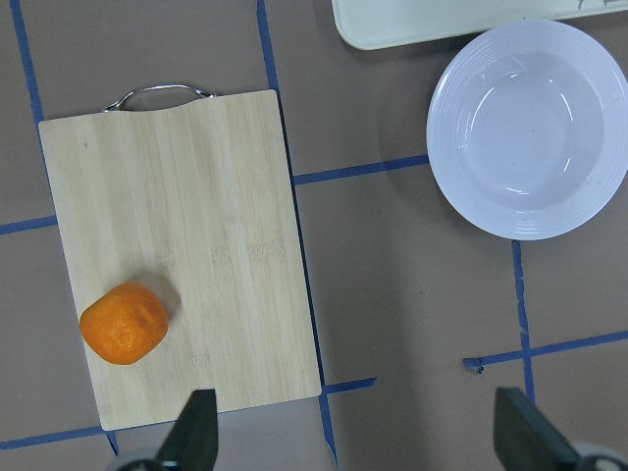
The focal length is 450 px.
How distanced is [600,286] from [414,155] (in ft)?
0.870

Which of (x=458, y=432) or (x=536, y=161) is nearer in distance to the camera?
(x=536, y=161)

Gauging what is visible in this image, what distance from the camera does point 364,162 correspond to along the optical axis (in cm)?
49.0

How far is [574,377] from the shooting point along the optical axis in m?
0.533

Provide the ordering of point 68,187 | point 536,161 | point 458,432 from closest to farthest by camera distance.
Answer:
point 68,187
point 536,161
point 458,432

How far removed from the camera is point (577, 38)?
45.7 cm

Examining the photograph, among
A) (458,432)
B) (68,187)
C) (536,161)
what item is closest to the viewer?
(68,187)

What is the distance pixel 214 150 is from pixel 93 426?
0.334 metres

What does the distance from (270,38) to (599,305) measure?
0.473 metres

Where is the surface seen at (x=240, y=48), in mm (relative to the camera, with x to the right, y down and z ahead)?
(-78, -194, 468)

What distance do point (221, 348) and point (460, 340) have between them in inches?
10.58

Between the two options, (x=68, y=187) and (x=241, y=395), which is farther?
(x=241, y=395)

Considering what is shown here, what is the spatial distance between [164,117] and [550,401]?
53.7 centimetres

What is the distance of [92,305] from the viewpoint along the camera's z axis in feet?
1.406

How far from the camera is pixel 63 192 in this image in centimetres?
46.1

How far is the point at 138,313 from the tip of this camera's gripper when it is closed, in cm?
31.8

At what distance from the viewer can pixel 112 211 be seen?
465 mm

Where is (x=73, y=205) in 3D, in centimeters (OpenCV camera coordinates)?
(-24.8, -3.2, 46.2)

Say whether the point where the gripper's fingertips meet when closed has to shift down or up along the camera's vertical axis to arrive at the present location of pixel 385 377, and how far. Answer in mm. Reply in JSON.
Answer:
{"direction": "down", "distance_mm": 102}

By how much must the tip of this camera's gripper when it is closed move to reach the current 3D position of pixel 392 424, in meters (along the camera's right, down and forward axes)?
(0.075, 0.159, 0.366)

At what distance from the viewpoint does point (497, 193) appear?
48.9 cm

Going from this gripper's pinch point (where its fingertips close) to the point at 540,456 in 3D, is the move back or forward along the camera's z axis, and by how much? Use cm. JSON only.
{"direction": "back", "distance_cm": 4.5}

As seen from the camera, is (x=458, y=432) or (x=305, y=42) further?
(x=458, y=432)

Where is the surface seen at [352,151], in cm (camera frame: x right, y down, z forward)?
(3.9, -9.2, 48.7)

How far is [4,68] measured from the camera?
0.455 m

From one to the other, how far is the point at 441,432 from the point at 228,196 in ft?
1.193

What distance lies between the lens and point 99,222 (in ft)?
1.529
